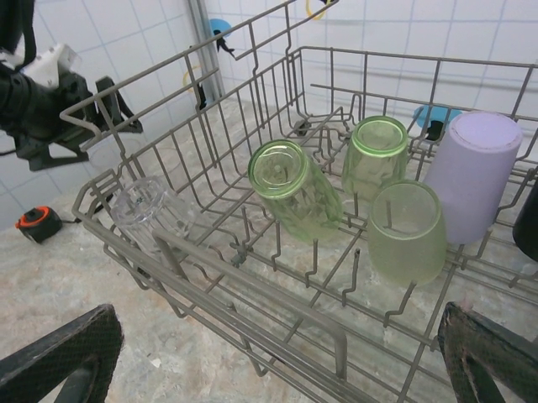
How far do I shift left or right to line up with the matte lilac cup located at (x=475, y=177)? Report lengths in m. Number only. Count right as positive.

+0.194

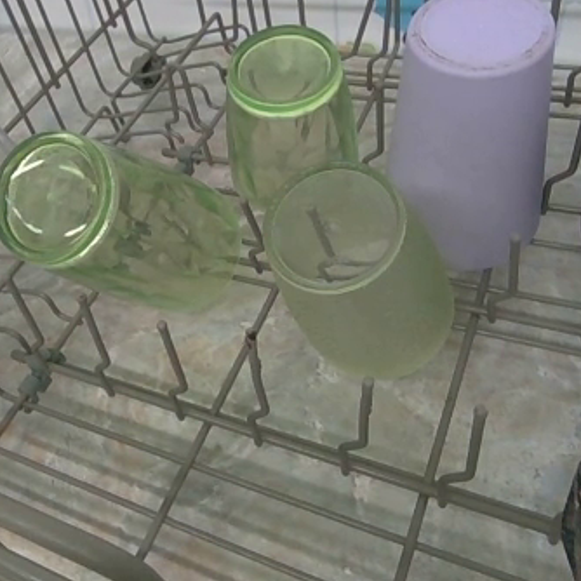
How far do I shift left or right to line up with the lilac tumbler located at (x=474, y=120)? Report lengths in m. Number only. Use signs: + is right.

+0.109

